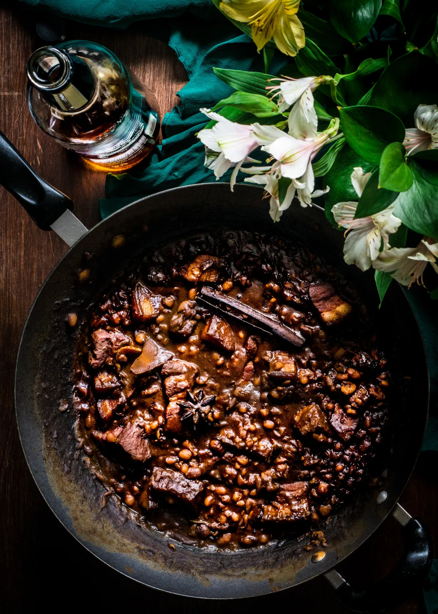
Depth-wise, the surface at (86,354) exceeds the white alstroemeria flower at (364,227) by 0.173 meters.
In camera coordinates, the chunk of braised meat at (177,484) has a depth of 0.492 meters.
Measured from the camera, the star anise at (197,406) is 0.498 meters away.
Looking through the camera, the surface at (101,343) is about 0.507 meters away.
